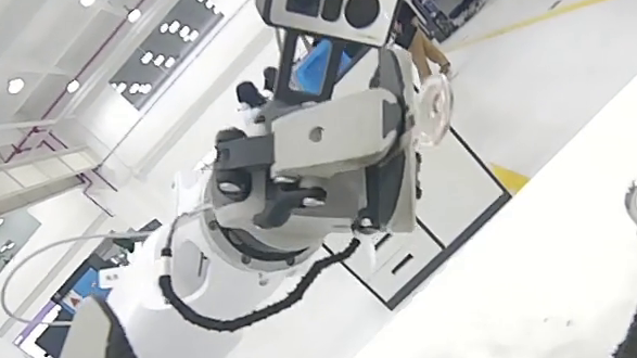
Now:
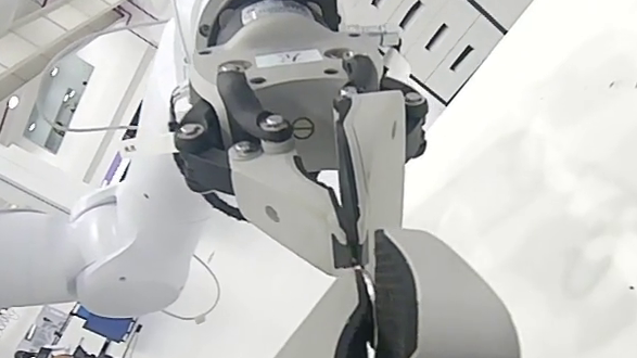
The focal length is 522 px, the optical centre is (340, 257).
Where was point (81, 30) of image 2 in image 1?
[38, 190]
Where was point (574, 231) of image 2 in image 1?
out of view
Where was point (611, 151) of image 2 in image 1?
out of view
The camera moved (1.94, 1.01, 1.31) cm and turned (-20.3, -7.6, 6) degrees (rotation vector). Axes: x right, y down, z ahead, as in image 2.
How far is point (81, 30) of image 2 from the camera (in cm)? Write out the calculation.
Match in image 1: (38, 190)
Lens distortion: too large to triangulate
Estimated depth ≈ 537.8 cm
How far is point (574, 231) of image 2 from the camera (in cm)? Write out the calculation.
Match in image 1: out of view, so can't triangulate
Estimated depth ≈ 30.0 cm
